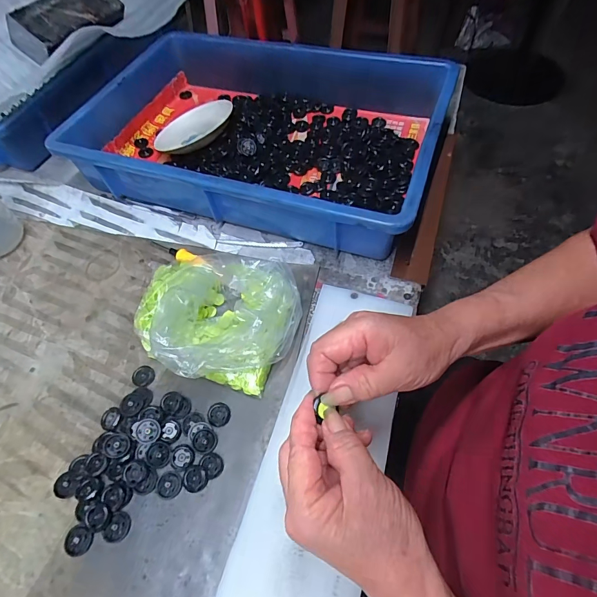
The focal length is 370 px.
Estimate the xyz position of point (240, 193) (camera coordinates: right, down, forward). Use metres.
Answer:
(-0.059, -0.107, 0.373)

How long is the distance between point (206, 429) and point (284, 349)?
0.095 metres

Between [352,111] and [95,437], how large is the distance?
1.656 ft

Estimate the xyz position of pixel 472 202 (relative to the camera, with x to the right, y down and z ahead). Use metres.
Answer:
(0.588, -0.323, 1.237)

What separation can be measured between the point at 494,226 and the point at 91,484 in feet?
4.111

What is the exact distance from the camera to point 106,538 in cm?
27.7

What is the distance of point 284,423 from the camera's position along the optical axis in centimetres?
31.4

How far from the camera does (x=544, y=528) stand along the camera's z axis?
7.26 inches

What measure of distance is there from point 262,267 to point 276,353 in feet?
0.335

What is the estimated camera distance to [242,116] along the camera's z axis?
499 millimetres

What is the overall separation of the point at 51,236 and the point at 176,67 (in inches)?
12.85

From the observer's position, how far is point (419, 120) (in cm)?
50.2

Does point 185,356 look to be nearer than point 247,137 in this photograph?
Yes

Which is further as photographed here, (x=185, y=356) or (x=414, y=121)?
(x=414, y=121)

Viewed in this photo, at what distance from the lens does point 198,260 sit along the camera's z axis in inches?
15.65

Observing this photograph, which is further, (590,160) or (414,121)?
(590,160)

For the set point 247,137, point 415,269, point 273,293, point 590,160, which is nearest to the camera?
point 273,293

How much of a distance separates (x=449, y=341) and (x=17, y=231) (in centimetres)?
49.7

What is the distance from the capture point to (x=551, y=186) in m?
1.233

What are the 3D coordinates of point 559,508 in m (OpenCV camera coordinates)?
(0.130, 0.105, 0.183)

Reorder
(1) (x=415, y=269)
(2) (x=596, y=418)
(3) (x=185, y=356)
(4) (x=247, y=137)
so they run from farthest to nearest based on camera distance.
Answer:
(4) (x=247, y=137) > (1) (x=415, y=269) > (3) (x=185, y=356) > (2) (x=596, y=418)

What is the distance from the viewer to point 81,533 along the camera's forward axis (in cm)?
28.0

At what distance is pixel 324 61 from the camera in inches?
19.19
